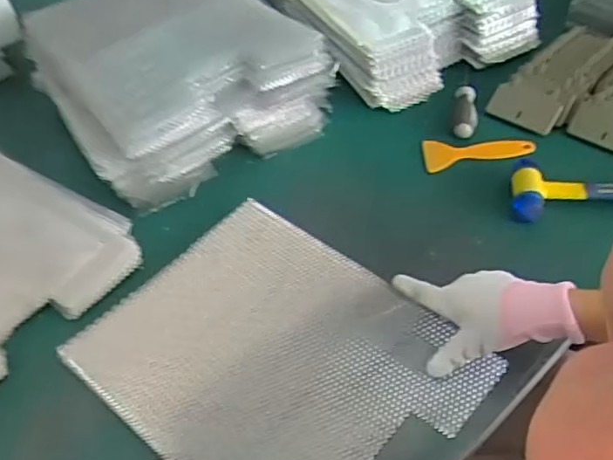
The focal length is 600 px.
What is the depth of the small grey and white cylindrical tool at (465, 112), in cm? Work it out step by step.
Edge pixels: (467, 85), (464, 139)
True span across the line of sight ≈ 6.7 cm
Span in pixels = √((467 - 464)² + (139 - 85)²) = 54 px
Distance from the camera = focal length · true span / span in pixels = 600 · 6.7 / 54 = 74.4 cm
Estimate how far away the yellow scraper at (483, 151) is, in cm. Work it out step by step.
Edge pixels: (421, 151), (535, 150)
True span across the line of sight ≈ 13.4 cm
Span in pixels = √((535 - 421)² + (151 - 150)²) = 114 px
Distance from the camera = focal length · true span / span in pixels = 600 · 13.4 / 114 = 70.5 cm
